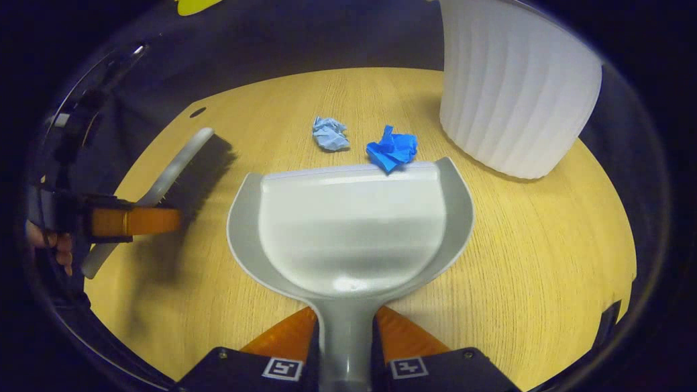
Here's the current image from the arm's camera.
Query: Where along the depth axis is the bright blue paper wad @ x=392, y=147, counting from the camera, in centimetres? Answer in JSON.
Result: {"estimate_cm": 21.7}
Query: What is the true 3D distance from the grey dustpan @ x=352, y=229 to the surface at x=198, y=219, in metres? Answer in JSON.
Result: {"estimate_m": 0.189}
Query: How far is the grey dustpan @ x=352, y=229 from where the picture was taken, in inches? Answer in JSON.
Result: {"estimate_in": 7.1}
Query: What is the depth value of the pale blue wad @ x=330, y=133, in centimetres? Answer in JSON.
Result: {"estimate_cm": 25.2}
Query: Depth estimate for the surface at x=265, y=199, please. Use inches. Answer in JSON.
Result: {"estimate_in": 8.3}
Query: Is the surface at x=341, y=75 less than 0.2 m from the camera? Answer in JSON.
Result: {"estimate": false}
